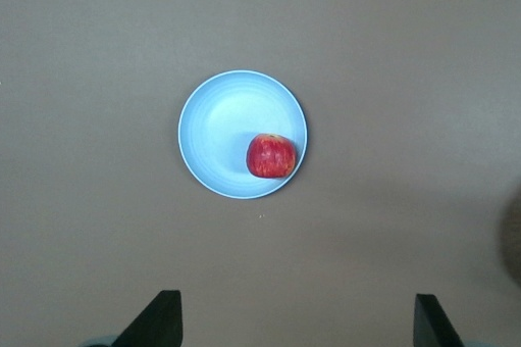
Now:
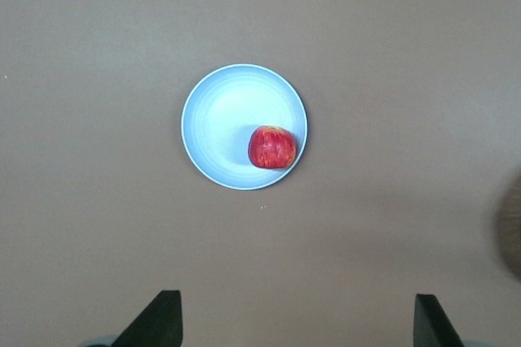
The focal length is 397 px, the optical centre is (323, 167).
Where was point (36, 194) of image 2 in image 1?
[30, 202]
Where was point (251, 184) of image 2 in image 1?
[249, 193]
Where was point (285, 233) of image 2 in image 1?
[285, 242]
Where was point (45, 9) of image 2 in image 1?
[39, 14]
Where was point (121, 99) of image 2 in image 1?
[117, 105]
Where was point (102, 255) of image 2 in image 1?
[97, 264]
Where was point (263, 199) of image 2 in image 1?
[262, 208]
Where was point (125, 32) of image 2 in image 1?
[121, 37]
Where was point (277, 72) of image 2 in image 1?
[277, 79]
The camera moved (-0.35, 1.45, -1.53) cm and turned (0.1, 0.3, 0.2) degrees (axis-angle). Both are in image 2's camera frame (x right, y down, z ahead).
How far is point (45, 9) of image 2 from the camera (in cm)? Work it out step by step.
In image 1: (39, 14)
Lens distortion: small
Without the rotation = (39, 14) rotated by (-0.1, -0.3, -0.2) degrees = (36, 15)
Parallax in x = 36 − 45 = -9 px, too small to triangulate
Estimated depth ≈ 61.4 cm
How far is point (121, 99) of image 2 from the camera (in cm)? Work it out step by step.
In image 1: (117, 105)
Lens distortion: small
Without the rotation = (117, 105) rotated by (-0.1, -0.3, -0.2) degrees = (114, 106)
Parallax in x = 114 − 121 = -7 px, too small to triangulate
Estimated depth ≈ 63.6 cm
